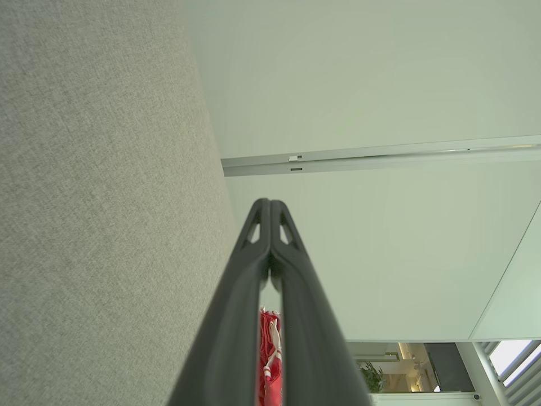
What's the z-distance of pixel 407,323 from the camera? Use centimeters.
115 cm
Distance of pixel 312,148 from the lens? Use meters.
0.73 m
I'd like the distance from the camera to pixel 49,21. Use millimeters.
129 mm
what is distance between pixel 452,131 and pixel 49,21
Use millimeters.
800 mm
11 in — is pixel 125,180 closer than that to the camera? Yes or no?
Yes
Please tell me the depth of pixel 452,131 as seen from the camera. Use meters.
0.69 m
